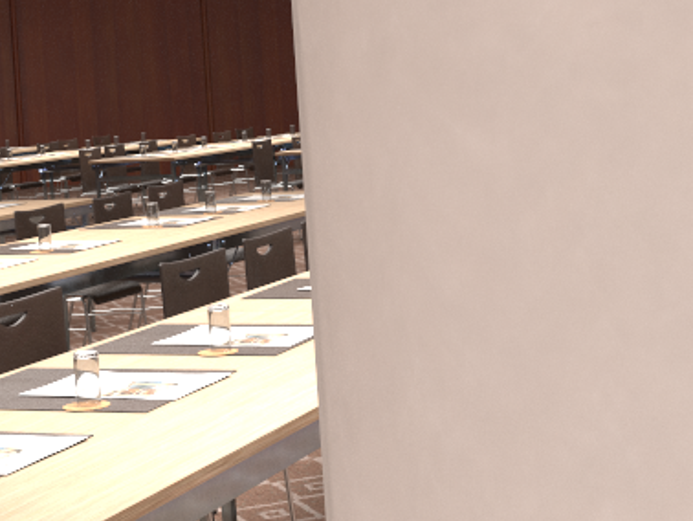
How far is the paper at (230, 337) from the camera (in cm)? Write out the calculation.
Edge pixels: (166, 336), (309, 339)
Physical size: about 37.8 cm
Size in the image = sqrt((309 - 166)^2 + (339 - 336)^2) = 143 px
Focal length: about 1630 px
Depth = focal length * physical size / size in the image = 1630 * 37.8 / 143 = 430.9 cm
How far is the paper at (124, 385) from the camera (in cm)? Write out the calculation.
Edge pixels: (22, 394), (227, 372)
Physical size: about 47.0 cm
Size in the image = sqrt((227 - 22)^2 + (394 - 372)^2) = 206 px
Depth = focal length * physical size / size in the image = 1630 * 47.0 / 206 = 371.9 cm
